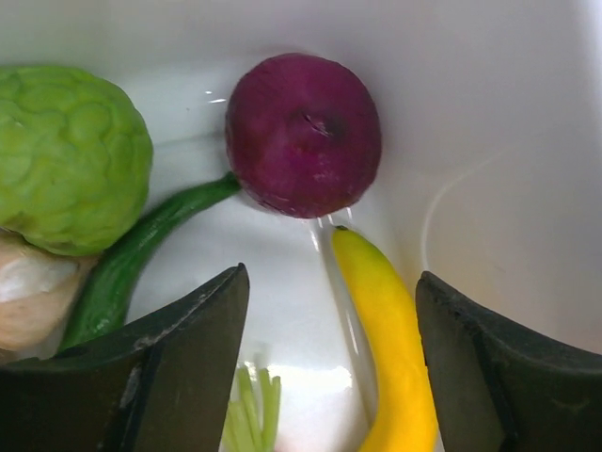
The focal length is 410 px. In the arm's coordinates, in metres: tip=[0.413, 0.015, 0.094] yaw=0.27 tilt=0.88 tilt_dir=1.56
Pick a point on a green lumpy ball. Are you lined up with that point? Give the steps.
Green lumpy ball: pixel (50, 150)
Going straight down, the gripper lands at: (288, 259)
Offset right in the picture ≈ -0.090 m
Offset up in the picture ≈ 0.045 m
Picture right, in the arm's axes = (cos(yaw), sin(yaw)) = (cos(0.27), sin(0.27)) = (0.964, 0.267)
Picture up, in the arm's axes = (-sin(yaw), cos(yaw)) = (-0.267, 0.964)
Move = offset right × picture right + offset up × picture up = -0.090 × (0.964, 0.267) + 0.045 × (-0.267, 0.964) = (-0.099, 0.019) m
New position = tip + move = (0.413, 0.015) + (-0.099, 0.019) = (0.314, 0.034) m
Length of the move = √((-0.099)² + 0.019²) = 0.101 m
Lined up (within 0.02 m)? 0.101 ≥ 0.02, so no
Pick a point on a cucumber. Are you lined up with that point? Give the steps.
Cucumber: pixel (97, 317)
Going straight down, the gripper lands at: (288, 259)
Offset right in the picture ≈ -0.089 m
Offset up in the picture ≈ -0.020 m
Picture right, in the arm's axes = (cos(yaw), sin(yaw)) = (cos(0.27), sin(0.27)) = (0.964, 0.267)
Picture up, in the arm's axes = (-sin(yaw), cos(yaw)) = (-0.267, 0.964)
Move = offset right × picture right + offset up × picture up = -0.089 × (0.964, 0.267) + (-0.020) × (-0.267, 0.964) = (-0.080, -0.043) m
New position = tip + move = (0.413, 0.015) + (-0.080, -0.043) = (0.333, -0.028) m
Length of the move = √((-0.080)² + (-0.043)²) = 0.091 m
Lined up (within 0.02 m)? 0.091 ≥ 0.02, so no
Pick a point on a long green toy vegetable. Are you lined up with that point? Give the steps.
Long green toy vegetable: pixel (244, 418)
Going straight down, the gripper lands at: (288, 259)
Offset right in the picture ≈ -0.026 m
Offset up in the picture ≈ -0.076 m
Picture right, in the arm's axes = (cos(yaw), sin(yaw)) = (cos(0.27), sin(0.27)) = (0.964, 0.267)
Picture up, in the arm's axes = (-sin(yaw), cos(yaw)) = (-0.267, 0.964)
Move = offset right × picture right + offset up × picture up = -0.026 × (0.964, 0.267) + (-0.076) × (-0.267, 0.964) = (-0.005, -0.080) m
New position = tip + move = (0.413, 0.015) + (-0.005, -0.080) = (0.408, -0.065) m
Length of the move = √((-0.005)² + (-0.080)²) = 0.080 m
Lined up (within 0.02 m)? 0.080 ≥ 0.02, so no
